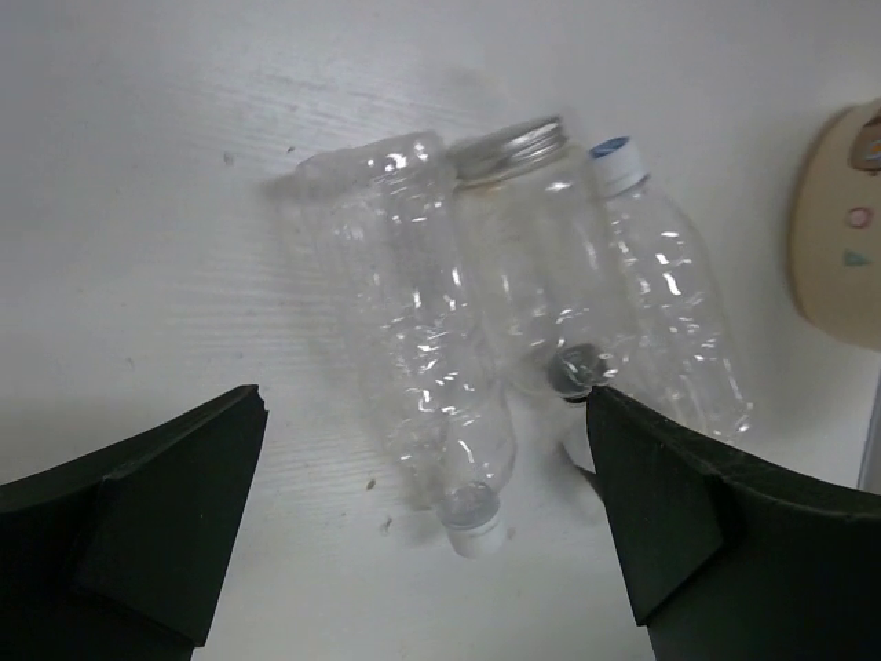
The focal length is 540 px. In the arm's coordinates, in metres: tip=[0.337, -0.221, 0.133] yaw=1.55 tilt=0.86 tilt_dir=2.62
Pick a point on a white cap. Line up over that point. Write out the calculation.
White cap: pixel (620, 168)
Where the gripper would land: (305, 337)
Error right in the picture ≈ 0.155 m
Error up in the picture ≈ 0.081 m
Picture right, in the arm's axes = (cos(yaw), sin(yaw)) = (cos(1.55), sin(1.55)) = (0.021, 1.000)
Picture up, in the arm's axes = (-sin(yaw), cos(yaw)) = (-1.000, 0.021)
Move = error right × picture right + error up × picture up = 0.155 × (0.021, 1.000) + 0.081 × (-1.000, 0.021) = (-0.078, 0.157) m
Target = tip + move = (0.337, -0.221) + (-0.078, 0.157) = (0.259, -0.064) m
Distance to move = √((-0.078)² + 0.157²) = 0.175 m
Lined up before moving (within 0.02 m)? 0.175 ≥ 0.02, so no
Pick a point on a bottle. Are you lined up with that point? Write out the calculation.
Bottle: pixel (375, 200)
Where the gripper would land: (305, 337)
Error right in the picture ≈ 0.037 m
Error up in the picture ≈ 0.064 m
Picture right, in the arm's axes = (cos(yaw), sin(yaw)) = (cos(1.55), sin(1.55)) = (0.021, 1.000)
Picture up, in the arm's axes = (-sin(yaw), cos(yaw)) = (-1.000, 0.021)
Move = error right × picture right + error up × picture up = 0.037 × (0.021, 1.000) + 0.064 × (-1.000, 0.021) = (-0.063, 0.038) m
Target = tip + move = (0.337, -0.221) + (-0.063, 0.038) = (0.274, -0.183) m
Distance to move = √((-0.063)² + 0.038²) = 0.074 m
Lined up (within 0.02 m)? 0.074 ≥ 0.02, so no
